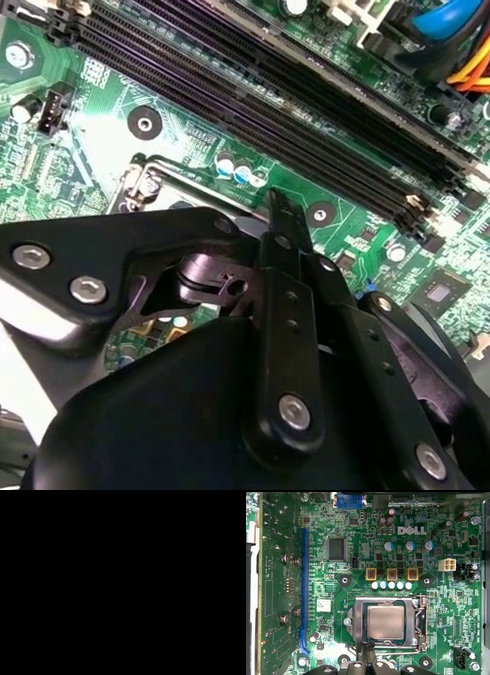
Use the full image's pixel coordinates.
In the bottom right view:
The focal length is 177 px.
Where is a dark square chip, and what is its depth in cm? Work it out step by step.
Pixel: (336, 549)
Edges: (336, 537), (336, 560)
Size in pixels = 560 - 537 = 23 px
True size: about 2.1 cm
Depth = focal length * true size / size in pixels = 177 * 2.1 / 23 = 16.2 cm
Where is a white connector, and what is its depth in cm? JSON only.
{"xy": [447, 564], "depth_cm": 15.1}
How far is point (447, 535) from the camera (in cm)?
16.1
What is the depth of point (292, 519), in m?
0.134
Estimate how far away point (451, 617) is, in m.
0.160
